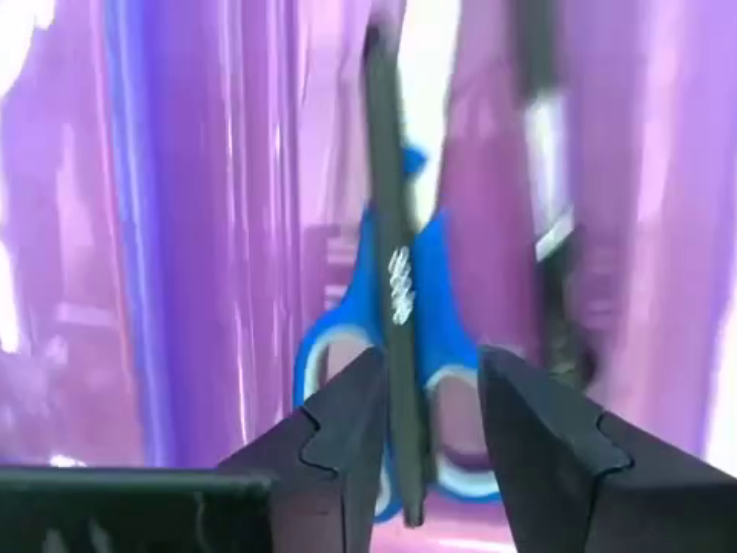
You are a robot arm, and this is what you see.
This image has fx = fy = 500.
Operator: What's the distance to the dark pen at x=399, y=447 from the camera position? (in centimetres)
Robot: 14.8 cm
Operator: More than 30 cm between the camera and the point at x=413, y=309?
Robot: no
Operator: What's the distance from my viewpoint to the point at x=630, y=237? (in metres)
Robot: 0.147 m
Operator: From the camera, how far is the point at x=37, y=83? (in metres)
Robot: 0.171 m
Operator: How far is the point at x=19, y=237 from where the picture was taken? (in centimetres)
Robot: 18.2 cm
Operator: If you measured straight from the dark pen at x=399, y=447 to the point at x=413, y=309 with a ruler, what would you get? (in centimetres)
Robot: 4.2 cm
